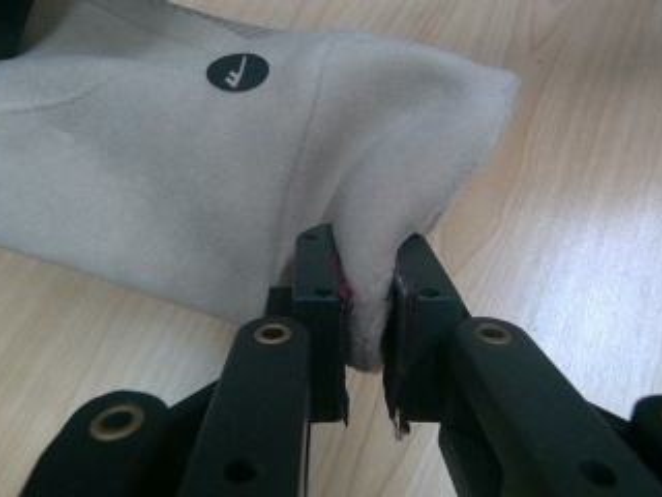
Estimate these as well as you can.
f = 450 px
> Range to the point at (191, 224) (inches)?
around 5.0 inches
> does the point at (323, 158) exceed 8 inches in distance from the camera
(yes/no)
no
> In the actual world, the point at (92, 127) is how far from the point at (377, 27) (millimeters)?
around 163 millimeters
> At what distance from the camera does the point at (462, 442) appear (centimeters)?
around 7.2 centimeters
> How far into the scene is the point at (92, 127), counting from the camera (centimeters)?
around 13.9 centimeters
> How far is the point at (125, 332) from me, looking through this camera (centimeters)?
around 19.3 centimeters
